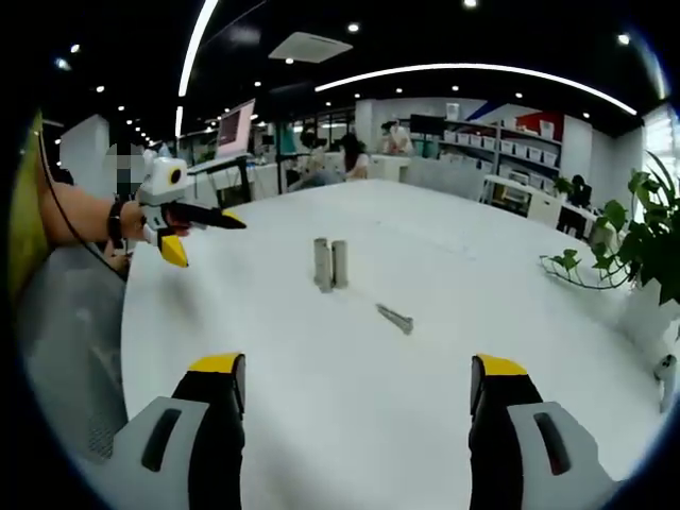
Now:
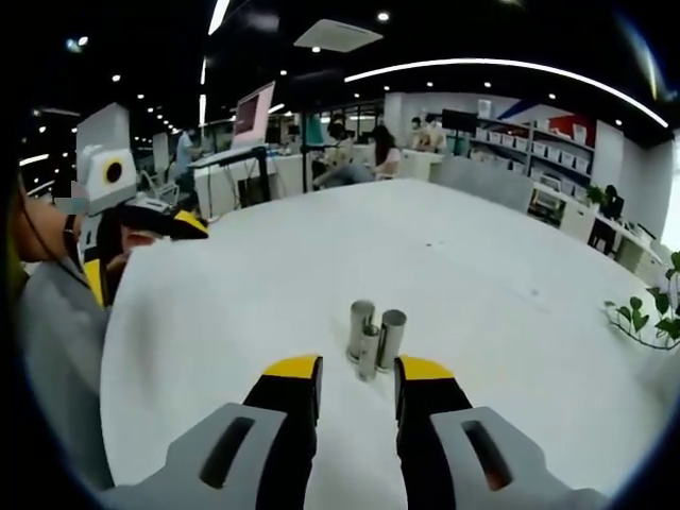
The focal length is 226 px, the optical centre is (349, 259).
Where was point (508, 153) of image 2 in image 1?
[476, 153]
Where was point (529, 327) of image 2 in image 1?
[456, 268]
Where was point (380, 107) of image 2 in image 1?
[352, 115]
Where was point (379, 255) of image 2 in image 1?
[340, 230]
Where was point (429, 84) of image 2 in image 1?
[398, 90]
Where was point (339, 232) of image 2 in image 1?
[310, 218]
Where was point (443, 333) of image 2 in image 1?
[382, 269]
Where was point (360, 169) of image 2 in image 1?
[331, 175]
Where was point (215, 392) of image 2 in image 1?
[224, 309]
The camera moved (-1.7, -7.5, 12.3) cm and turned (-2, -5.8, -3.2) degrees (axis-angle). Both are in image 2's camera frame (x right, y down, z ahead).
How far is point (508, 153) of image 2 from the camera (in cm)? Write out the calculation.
Same point in image 1: (476, 153)
Lens distortion: too large to triangulate
Depth by eye ≈ 351.7 cm
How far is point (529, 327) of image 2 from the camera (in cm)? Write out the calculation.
Same point in image 1: (456, 268)
Lens distortion: too large to triangulate
Depth by eye ≈ 22.0 cm
